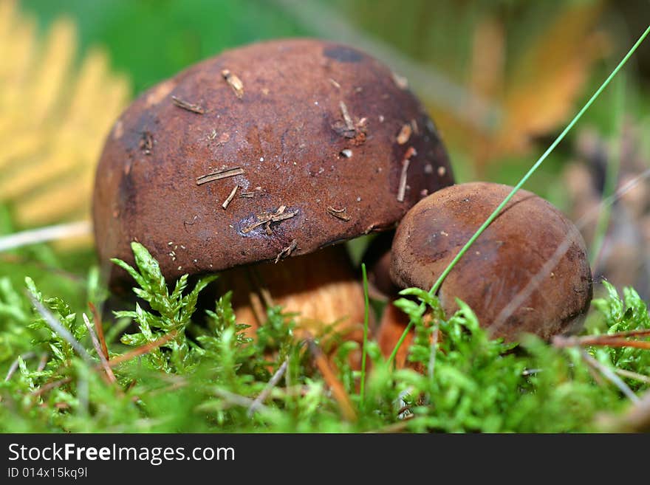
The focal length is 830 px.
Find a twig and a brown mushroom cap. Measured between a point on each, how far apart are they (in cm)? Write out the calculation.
Twig: pixel (332, 381), depth: about 13.0 cm
Brown mushroom cap: pixel (270, 155), depth: about 14.1 cm
Difference in the image plane: about 3.8 cm
Depth difference = 14.1 - 13.0 = 1.1 cm
Total distance = sqrt(difference in the image plane^2 + depth difference^2) = sqrt(3.8^2 + 1.1^2) = 4.0 cm
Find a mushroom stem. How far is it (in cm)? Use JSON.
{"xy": [302, 293], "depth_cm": 16.1}
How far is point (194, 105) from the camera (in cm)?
14.6
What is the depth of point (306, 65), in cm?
15.0
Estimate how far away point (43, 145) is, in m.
0.236
